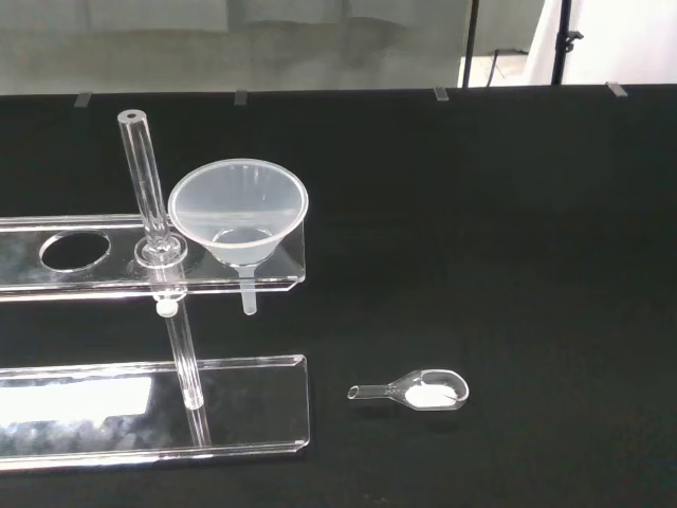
the funnel near (239, 213) camera distance (inches) = 18.4
the spot at pixel (652, 262) range from camera (inches) = 28.7
the spot at pixel (229, 104) depth (from camera) (inches) = 38.6
the spot at pixel (229, 104) ↔ the funnel near (239, 213) distance (inches) = 22.0
the spot at pixel (15, 430) vs the spot at pixel (543, 198) farther = spot at pixel (543, 198)
depth diff the spot at pixel (57, 147) - the spot at pixel (278, 280) (inches) = 17.7
the spot at pixel (498, 362) depth (inches) = 24.2
